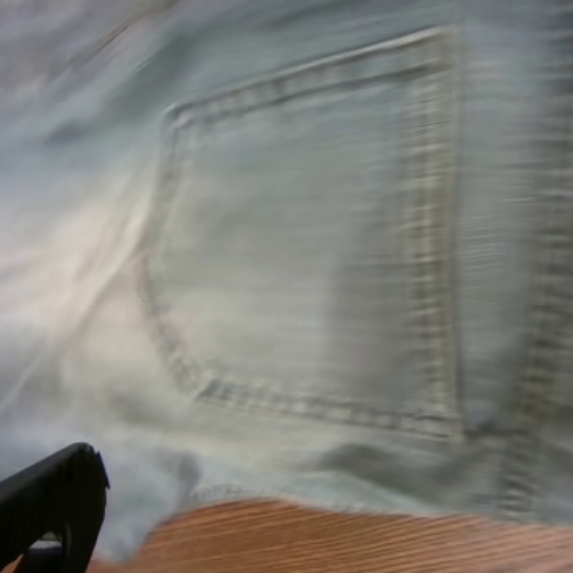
Question: What distance along the pointing axis separates the jaws from the jeans near [355, 253]?
Options: 3 centimeters | 12 centimeters | 6 centimeters
Answer: 12 centimeters

